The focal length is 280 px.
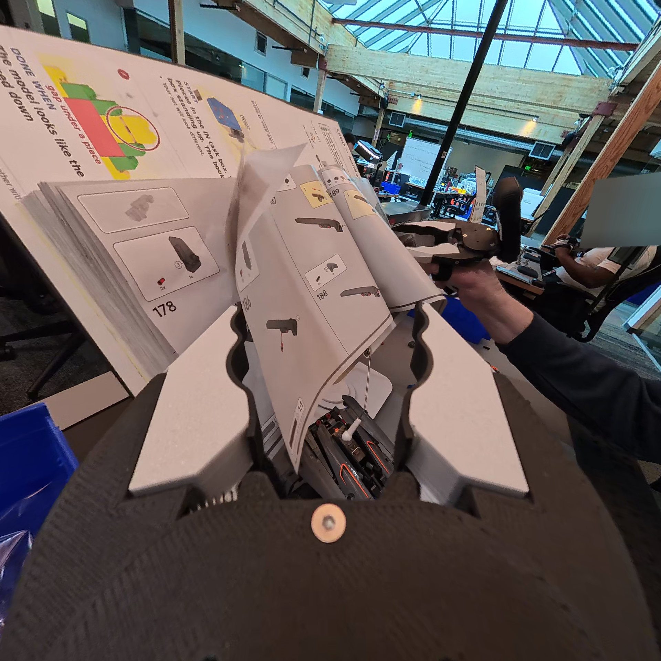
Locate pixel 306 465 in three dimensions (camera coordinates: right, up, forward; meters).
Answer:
(-0.024, -0.137, 0.281)

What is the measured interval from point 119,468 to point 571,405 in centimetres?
59.5

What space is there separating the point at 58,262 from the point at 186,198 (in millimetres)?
81

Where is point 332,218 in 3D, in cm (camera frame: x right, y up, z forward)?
(0.2, 12.0, 29.8)

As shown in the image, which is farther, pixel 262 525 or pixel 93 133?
pixel 93 133

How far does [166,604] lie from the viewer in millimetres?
40

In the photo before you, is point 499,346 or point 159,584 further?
point 499,346

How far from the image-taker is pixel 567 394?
44.7 centimetres

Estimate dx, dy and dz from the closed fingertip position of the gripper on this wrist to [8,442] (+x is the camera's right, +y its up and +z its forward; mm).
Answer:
(-275, -111, 85)

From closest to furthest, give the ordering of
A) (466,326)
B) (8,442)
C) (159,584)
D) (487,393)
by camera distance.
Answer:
(159,584), (487,393), (8,442), (466,326)

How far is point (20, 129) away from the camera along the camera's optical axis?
0.486ft

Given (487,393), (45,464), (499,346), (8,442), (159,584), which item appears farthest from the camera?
(499,346)

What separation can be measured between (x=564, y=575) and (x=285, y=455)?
0.286 m

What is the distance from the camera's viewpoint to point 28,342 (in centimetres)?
130.9

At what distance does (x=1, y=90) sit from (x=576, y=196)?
454.5cm

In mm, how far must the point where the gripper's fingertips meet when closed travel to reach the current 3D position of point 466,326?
689

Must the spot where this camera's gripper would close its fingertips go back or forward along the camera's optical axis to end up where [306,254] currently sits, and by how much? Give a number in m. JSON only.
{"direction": "forward", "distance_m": 0.109}

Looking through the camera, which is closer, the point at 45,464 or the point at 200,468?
the point at 200,468

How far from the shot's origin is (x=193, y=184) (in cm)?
19.3

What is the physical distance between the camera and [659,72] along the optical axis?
2615 mm

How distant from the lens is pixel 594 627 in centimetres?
4.1

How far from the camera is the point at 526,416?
7.3 cm

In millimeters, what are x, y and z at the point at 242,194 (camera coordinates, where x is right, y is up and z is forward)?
(-63, 97, 197)

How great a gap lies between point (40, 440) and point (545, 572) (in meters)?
0.372

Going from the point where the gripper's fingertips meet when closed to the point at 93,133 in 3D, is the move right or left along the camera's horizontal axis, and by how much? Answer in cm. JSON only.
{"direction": "left", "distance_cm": 14.7}

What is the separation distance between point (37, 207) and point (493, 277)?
50.7 centimetres

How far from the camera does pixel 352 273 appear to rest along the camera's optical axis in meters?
0.296
